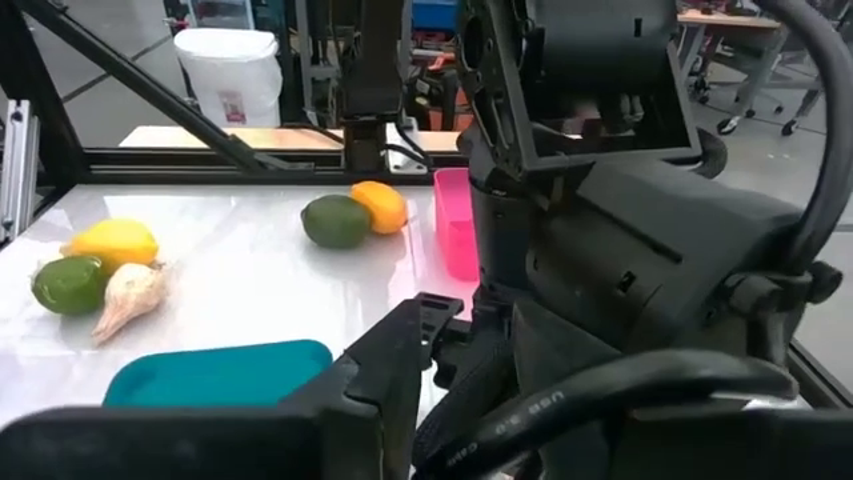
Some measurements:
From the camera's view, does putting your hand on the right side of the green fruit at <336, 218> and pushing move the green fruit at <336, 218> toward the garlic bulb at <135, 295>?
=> yes
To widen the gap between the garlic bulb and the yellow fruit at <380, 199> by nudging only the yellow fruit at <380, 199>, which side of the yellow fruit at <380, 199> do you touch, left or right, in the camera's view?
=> left
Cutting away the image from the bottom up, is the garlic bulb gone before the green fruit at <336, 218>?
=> yes
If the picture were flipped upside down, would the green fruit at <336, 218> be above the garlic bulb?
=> no
